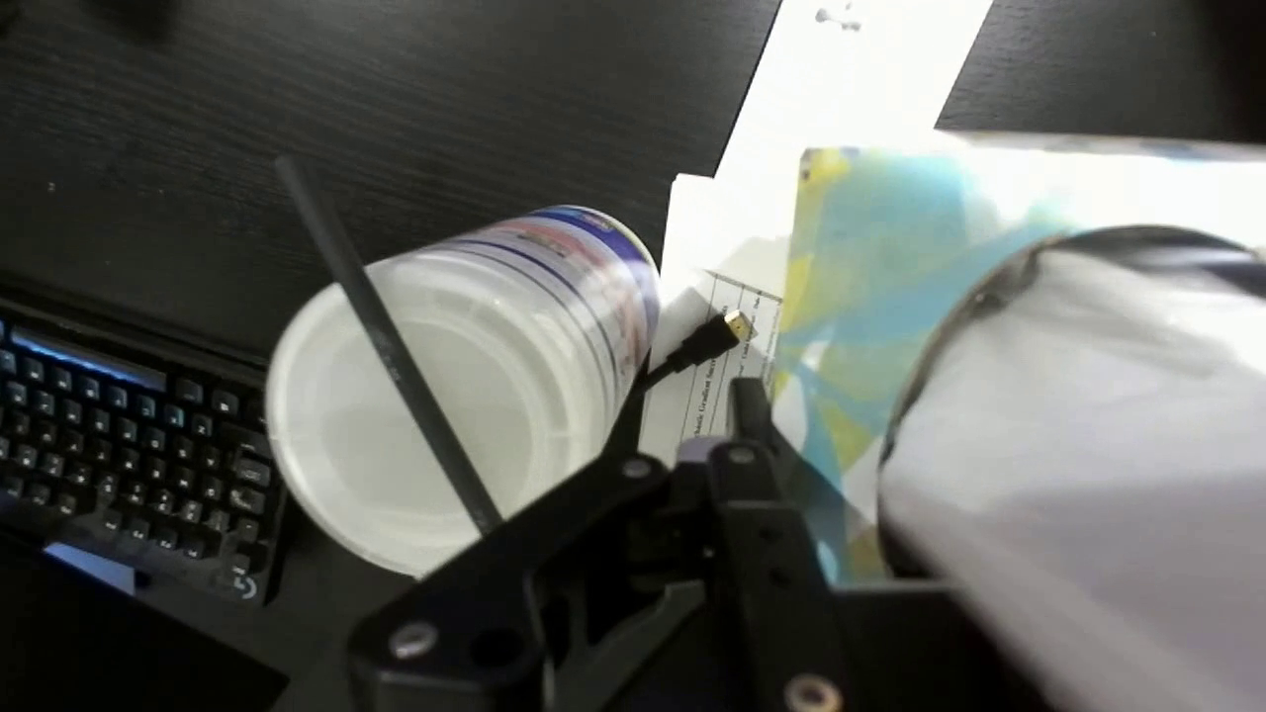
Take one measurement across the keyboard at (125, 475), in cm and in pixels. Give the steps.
Real span ≈ 14.9 cm
Opposite edges: (101, 555), (167, 340)
Span in pixels = √((167 − 101)² + (555 − 340)²) = 225 px
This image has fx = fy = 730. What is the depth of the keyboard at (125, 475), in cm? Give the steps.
Depth = focal length × real span / span in pixels = 730 × 14.9 / 225 = 48.3 cm
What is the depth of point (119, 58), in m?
0.427
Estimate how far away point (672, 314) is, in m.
0.420
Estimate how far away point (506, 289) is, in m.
0.225
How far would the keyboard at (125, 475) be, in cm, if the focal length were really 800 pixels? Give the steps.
Depth = focal length × real span / span in pixels = 800 × 14.9 / 225 = 53.0 cm
